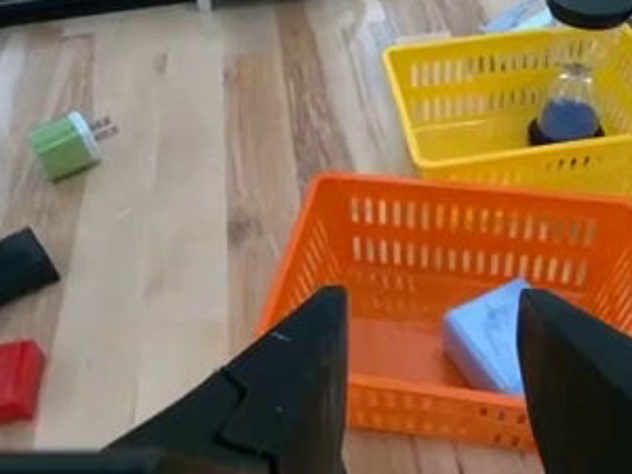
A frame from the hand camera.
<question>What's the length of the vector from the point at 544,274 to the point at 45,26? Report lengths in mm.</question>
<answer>I'd say 474mm.</answer>
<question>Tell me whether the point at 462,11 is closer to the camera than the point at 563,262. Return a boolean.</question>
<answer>False</answer>
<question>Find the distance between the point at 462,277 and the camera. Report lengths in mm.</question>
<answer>The camera is 349mm from the point at 462,277.</answer>
